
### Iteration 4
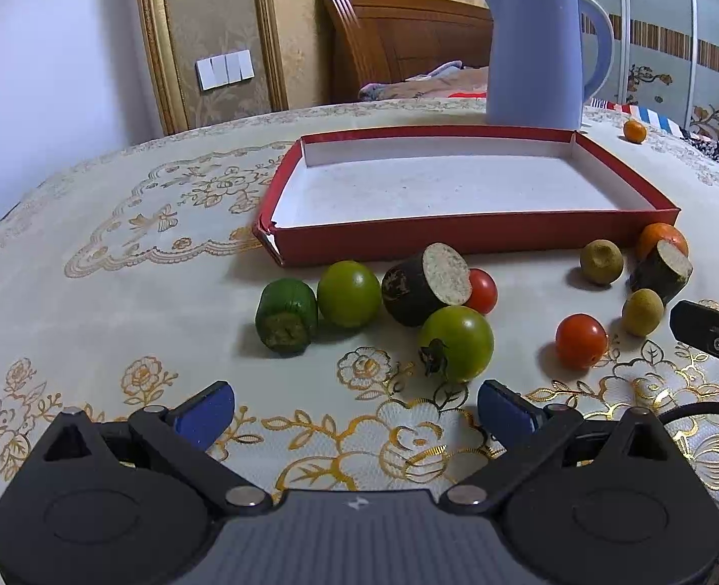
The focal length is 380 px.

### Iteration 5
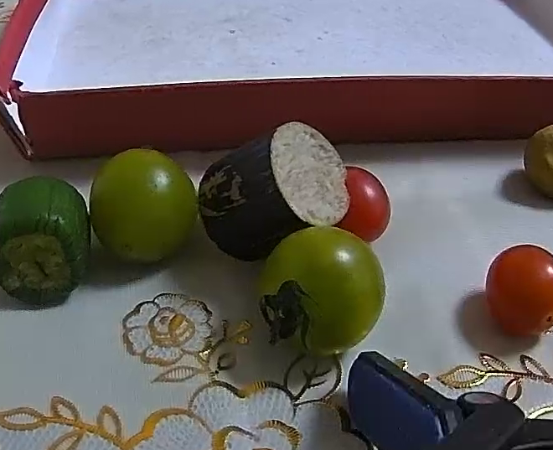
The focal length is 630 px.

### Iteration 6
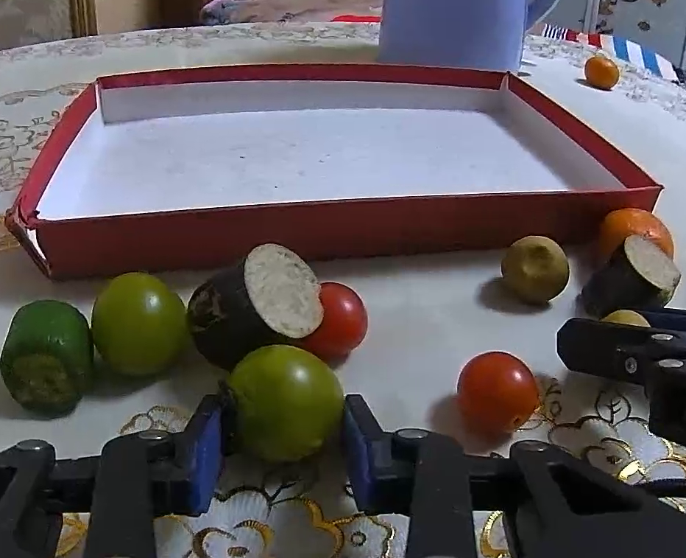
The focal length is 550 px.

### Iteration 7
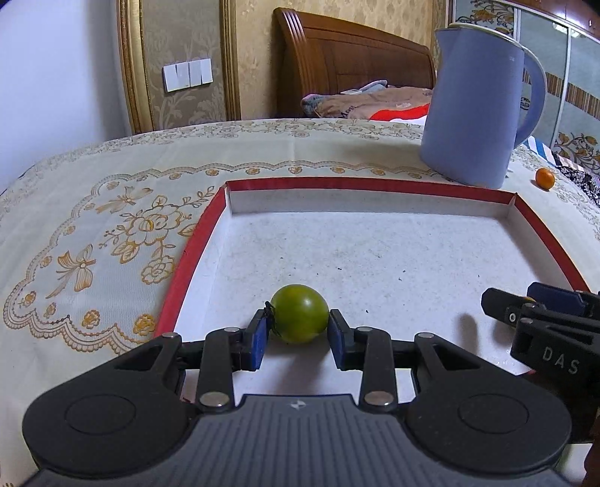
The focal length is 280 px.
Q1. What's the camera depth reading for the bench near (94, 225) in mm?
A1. approx. 256 millimeters

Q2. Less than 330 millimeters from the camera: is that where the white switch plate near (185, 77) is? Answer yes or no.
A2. no

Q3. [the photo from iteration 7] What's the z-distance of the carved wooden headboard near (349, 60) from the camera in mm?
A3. approx. 1159 millimeters

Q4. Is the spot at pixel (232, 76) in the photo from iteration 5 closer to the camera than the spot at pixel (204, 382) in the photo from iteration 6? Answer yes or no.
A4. no

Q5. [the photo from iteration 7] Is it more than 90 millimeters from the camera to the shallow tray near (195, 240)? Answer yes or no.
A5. yes

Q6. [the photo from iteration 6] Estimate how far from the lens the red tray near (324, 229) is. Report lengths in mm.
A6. approx. 227 millimeters

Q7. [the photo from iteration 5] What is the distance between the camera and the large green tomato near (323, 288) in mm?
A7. approx. 158 millimeters

